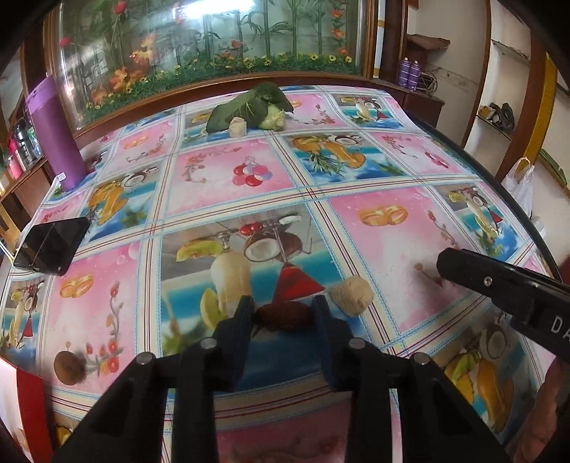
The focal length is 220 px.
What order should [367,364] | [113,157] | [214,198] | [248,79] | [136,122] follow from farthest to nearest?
[248,79], [136,122], [113,157], [214,198], [367,364]

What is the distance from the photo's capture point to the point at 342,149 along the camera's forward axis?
25.5 cm

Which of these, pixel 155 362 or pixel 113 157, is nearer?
pixel 155 362

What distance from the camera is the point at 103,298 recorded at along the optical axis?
0.415ft

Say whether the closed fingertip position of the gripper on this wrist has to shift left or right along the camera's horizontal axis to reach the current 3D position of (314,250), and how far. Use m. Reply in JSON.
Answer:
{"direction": "right", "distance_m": 0.023}

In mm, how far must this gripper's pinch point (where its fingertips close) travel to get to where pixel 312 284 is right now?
24

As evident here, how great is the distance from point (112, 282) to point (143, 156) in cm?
22.4

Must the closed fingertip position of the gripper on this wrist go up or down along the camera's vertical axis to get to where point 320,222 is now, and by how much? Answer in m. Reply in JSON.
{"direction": "up", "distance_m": 0.053}

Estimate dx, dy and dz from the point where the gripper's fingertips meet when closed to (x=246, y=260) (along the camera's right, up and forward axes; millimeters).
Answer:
(-24, 25, 20)

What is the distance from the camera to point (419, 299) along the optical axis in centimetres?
12.8

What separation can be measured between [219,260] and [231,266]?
0.011 meters

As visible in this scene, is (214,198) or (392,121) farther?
(392,121)

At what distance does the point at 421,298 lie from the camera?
128 millimetres

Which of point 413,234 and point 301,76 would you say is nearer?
point 413,234

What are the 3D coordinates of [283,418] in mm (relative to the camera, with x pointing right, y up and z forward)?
(1, -90, 88)

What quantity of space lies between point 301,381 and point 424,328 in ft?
0.284

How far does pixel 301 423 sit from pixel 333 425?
1.7 cm

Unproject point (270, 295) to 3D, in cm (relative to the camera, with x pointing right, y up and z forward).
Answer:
(-0.7, -3.1, 13.4)

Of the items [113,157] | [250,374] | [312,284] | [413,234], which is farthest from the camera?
[113,157]

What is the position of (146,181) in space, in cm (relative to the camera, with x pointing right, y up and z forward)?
(-16.4, 7.8, 22.1)

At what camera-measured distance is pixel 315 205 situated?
18.4 cm

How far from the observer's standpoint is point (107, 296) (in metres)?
0.128

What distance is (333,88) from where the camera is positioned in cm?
37.6

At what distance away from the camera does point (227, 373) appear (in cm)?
6.6

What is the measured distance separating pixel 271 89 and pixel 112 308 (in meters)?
0.323

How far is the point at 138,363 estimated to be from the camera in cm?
6.0

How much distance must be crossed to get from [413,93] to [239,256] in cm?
143.8
